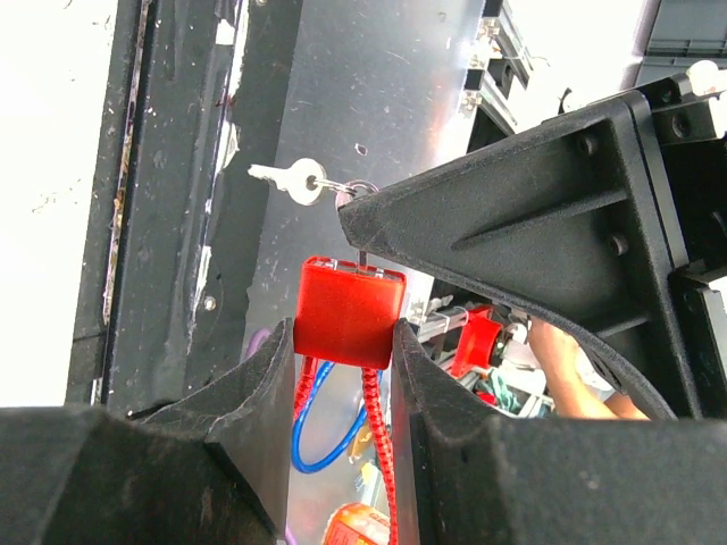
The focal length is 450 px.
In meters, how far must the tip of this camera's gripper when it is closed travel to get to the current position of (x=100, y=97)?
0.223

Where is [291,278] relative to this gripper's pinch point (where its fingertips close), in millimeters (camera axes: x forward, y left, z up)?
(309, 71, 18)

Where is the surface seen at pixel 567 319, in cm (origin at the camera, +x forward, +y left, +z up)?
(13.1, -6.0, -1.2)

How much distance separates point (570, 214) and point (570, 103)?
2.939ft

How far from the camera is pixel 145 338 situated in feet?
1.089

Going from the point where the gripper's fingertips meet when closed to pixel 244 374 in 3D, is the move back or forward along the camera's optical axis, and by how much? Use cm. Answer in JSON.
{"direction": "back", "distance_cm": 5.2}

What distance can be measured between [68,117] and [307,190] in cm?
19.6

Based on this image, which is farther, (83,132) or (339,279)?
(83,132)

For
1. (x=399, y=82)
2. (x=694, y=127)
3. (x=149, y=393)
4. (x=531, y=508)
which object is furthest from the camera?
(x=399, y=82)

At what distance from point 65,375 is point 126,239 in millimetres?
96

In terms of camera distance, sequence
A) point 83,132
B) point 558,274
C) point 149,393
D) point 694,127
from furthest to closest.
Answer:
point 149,393 > point 83,132 > point 558,274 > point 694,127

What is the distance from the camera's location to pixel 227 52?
1.056ft

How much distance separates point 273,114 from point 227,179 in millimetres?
72

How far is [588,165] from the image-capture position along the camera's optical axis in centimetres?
12.5

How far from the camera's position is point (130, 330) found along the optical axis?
319mm

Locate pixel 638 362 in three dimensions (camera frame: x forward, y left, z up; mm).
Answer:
(138, -85, -27)

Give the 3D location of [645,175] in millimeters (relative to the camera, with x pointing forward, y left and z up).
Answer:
(113, -71, 26)

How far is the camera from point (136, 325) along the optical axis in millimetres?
323

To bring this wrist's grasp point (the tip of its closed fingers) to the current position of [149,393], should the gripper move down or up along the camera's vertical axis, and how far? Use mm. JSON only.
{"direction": "down", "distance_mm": 72}

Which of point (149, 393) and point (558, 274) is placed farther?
point (149, 393)

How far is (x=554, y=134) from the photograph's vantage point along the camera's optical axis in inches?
4.56

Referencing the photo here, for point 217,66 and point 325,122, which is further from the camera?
point 325,122

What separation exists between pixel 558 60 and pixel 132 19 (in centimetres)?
107.4

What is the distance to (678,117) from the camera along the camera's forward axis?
0.104 m

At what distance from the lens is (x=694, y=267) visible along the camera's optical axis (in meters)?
0.118

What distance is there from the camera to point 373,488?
2.707 feet

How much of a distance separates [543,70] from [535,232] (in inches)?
36.96
